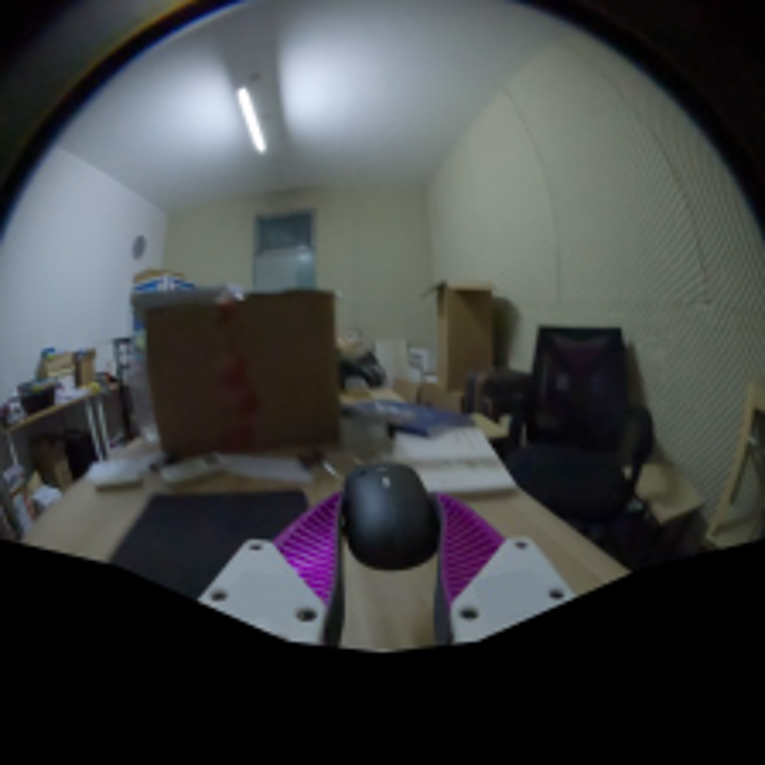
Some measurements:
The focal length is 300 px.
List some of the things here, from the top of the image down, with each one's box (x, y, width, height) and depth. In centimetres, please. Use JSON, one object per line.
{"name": "brown cardboard box", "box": [427, 283, 65, 110], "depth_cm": 206.8}
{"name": "brown cardboard box", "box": [147, 290, 191, 168], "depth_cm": 54.0}
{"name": "black office chair", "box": [505, 328, 147, 215], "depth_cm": 104.8}
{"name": "white paper", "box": [376, 338, 34, 44], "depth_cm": 356.0}
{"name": "brown cardboard box", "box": [417, 382, 47, 31], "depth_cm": 253.6}
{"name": "blue book", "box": [345, 400, 130, 37], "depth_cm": 66.0}
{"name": "white paper", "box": [393, 427, 123, 68], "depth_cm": 45.2}
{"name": "white paper", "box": [219, 454, 95, 31], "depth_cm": 48.5}
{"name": "black mouse pad", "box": [109, 492, 198, 106], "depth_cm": 23.8}

